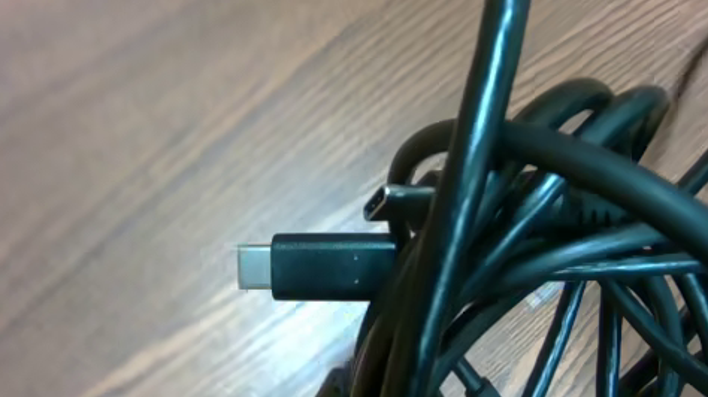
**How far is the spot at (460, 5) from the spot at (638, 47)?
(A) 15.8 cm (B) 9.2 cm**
(A)

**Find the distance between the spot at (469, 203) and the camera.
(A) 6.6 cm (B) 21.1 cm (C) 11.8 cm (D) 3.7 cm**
(A)

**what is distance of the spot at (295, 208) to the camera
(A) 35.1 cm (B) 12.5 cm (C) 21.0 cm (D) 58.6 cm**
(A)

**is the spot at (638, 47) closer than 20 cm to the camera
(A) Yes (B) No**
(B)

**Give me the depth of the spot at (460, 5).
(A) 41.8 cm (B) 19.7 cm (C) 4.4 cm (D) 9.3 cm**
(A)

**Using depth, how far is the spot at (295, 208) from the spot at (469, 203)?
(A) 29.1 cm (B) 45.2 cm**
(A)

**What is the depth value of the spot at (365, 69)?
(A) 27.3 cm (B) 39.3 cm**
(B)

